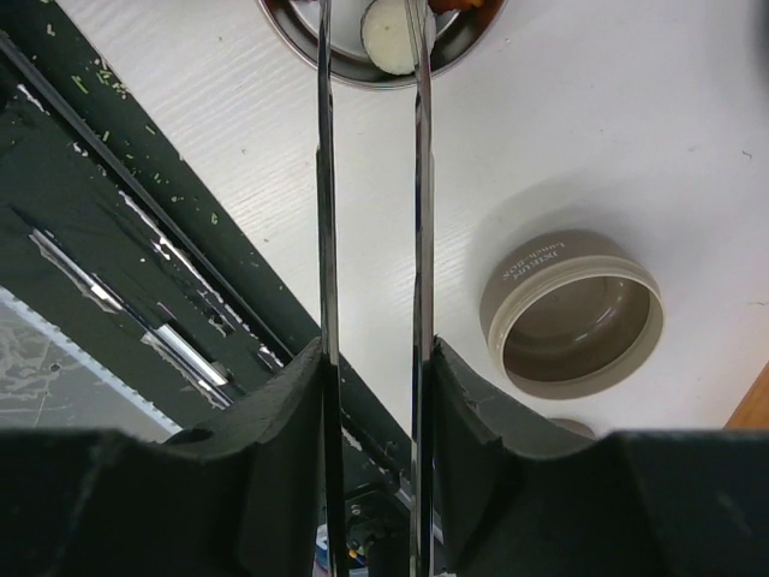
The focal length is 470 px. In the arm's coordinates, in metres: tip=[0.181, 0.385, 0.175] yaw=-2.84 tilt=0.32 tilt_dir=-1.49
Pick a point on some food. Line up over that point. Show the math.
Food: at (386, 35)
Going straight down, the gripper lands at: (360, 172)
Offset right in the image ≈ 0.011 m
Offset up in the image ≈ 0.079 m
Image right, in the arm's axes = (cos(yaw), sin(yaw)) = (cos(-2.84), sin(-2.84)) = (-0.955, -0.297)
Image up, in the arm's axes = (-sin(yaw), cos(yaw)) = (0.297, -0.955)
Move = offset right × image right + offset up × image up = 0.011 × (-0.955, -0.297) + 0.079 × (0.297, -0.955) = (0.013, -0.079) m
Goal = tip + move = (0.181, 0.385) + (0.013, -0.079) = (0.194, 0.306) m
Distance to move = √(0.013² + (-0.079)²) = 0.080 m
Lined up to begin with (within 0.02 m)? 0.080 ≥ 0.02, so no
